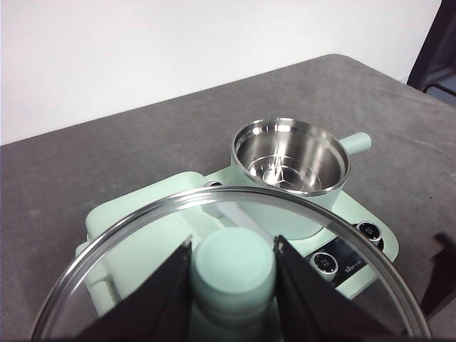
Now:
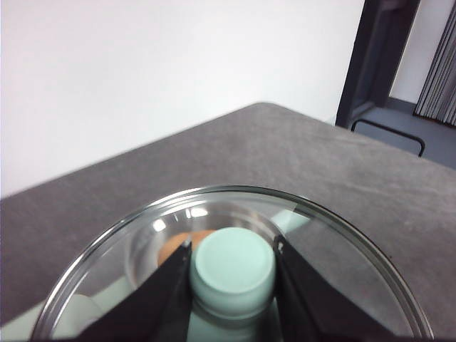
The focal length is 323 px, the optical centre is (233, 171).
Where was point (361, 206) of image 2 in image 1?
[414, 156]
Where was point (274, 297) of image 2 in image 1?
on the gripper
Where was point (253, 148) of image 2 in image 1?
[322, 96]
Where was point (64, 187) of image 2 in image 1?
[167, 109]
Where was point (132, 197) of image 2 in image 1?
[218, 123]
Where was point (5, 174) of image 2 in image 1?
[127, 93]
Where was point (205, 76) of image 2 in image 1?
[287, 24]
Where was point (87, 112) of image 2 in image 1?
[189, 49]
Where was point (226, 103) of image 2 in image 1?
[301, 52]
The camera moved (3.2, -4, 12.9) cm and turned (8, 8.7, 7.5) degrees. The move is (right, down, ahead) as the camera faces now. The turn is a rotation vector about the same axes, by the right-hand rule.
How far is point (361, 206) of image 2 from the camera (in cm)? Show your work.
In image 1: (414, 156)
Lens distortion: small
With the camera's turn undone = (414, 156) rotated by (-8, -8.7, -7.5) degrees = (354, 182)
Shift in y = 182 − 206 = -24 px
Pixels from centre = 182 − 171 = 11 px
Depth = (focal length × move down − pixels from centre × move ahead) ÷ shift = (323 × (-4) − 11 × 12.9) ÷ (-24) = (-1292 − 141.9) ÷ (-24) = -1433.9 ÷ (-24) = 59.7 cm
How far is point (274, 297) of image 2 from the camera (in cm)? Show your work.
In image 1: it moves with the camera, so can't triangulate
Depth by eye ≈ 10.8 cm
